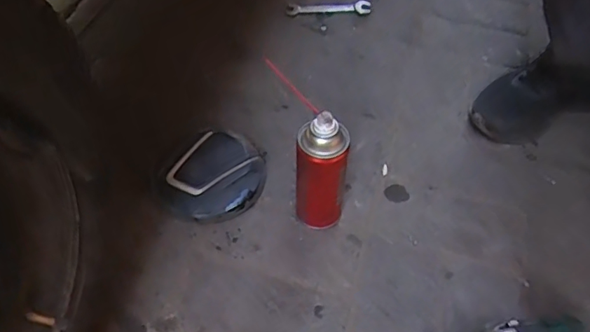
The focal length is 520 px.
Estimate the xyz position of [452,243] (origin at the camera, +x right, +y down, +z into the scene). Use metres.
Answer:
(0.203, 0.100, 0.673)

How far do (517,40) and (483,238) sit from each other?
17.22 inches

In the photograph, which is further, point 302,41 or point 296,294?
point 302,41

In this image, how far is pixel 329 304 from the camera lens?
0.601 metres

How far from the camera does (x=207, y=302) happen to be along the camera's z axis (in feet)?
1.969

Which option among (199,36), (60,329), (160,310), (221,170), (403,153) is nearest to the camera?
(60,329)

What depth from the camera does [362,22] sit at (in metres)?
0.943

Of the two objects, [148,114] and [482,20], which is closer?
[148,114]

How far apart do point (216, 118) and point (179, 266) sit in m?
0.243

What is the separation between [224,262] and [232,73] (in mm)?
330

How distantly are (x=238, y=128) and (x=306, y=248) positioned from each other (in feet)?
0.709

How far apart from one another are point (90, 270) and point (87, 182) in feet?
0.294

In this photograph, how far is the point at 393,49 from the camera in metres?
0.910

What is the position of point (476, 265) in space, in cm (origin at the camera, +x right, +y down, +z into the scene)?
(22.7, 12.4, 65.2)

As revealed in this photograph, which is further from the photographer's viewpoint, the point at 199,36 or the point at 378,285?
the point at 199,36

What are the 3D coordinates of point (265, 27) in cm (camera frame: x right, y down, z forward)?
(-5.3, -24.5, 91.9)

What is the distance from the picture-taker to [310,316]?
59.0 centimetres

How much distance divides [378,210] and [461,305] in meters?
0.156

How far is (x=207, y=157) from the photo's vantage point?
2.259 feet

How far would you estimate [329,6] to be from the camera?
0.963 metres

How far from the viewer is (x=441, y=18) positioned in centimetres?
95.9

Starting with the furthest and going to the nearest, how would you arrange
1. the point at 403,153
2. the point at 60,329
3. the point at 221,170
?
the point at 403,153 > the point at 221,170 > the point at 60,329

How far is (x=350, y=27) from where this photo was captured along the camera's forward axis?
0.929 metres
